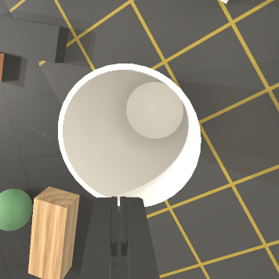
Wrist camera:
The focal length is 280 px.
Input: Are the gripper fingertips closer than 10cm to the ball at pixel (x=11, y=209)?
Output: no
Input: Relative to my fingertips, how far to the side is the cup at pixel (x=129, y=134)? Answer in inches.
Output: 0.4in to the right
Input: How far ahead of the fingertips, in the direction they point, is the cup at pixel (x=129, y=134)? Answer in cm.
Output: approx. 10.9cm
